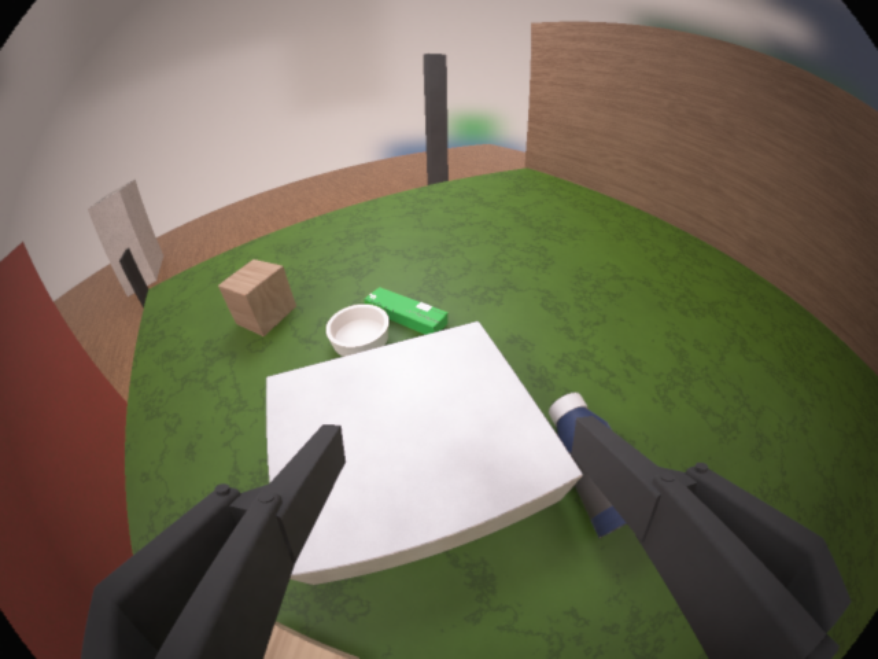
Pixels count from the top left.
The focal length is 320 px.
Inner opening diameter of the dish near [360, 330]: 59 mm
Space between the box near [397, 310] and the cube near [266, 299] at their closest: 96 mm
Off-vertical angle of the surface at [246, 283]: 89°
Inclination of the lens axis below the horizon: 42°
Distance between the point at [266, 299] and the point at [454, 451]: 277 mm
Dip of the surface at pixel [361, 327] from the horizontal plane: 1°
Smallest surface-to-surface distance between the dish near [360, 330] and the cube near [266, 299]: 80 mm
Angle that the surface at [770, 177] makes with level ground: 90°
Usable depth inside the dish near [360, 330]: 16 mm
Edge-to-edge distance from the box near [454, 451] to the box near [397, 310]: 44 mm
